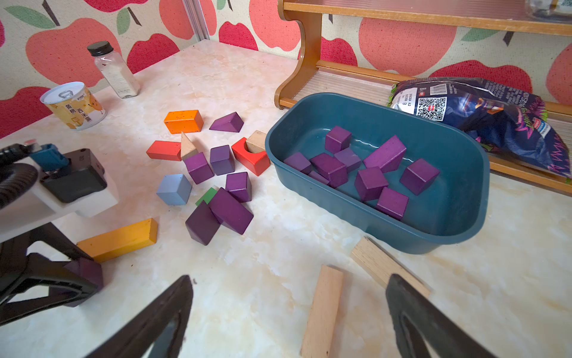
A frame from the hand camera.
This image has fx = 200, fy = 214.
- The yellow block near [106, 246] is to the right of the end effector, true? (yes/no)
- no
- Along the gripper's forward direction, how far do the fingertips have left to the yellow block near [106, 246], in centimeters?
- 11.6 centimeters or so.
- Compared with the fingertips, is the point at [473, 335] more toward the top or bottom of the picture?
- The point at [473, 335] is nearer the bottom of the picture than the fingertips.
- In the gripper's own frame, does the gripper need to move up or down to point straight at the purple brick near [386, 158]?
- You'd move down.
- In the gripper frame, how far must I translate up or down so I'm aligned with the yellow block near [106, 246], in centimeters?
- Shift 9.8 centimeters down.
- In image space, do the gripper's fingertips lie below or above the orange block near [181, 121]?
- The gripper's fingertips appear below the orange block near [181, 121] in the picture.
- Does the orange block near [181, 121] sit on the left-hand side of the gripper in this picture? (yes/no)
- yes
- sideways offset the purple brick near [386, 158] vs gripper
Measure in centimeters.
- It's 13.9 centimeters right.
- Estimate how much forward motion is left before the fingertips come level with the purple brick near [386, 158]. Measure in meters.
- It's 0.202 meters.
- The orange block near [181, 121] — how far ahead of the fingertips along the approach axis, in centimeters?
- The orange block near [181, 121]: 31.0 centimeters.
